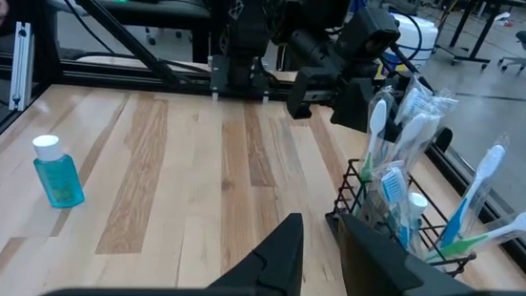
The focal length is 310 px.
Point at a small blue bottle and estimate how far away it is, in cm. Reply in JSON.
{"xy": [57, 172], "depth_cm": 34.3}
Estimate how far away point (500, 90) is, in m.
3.912
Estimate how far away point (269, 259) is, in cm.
7.1
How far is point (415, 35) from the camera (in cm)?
54.3
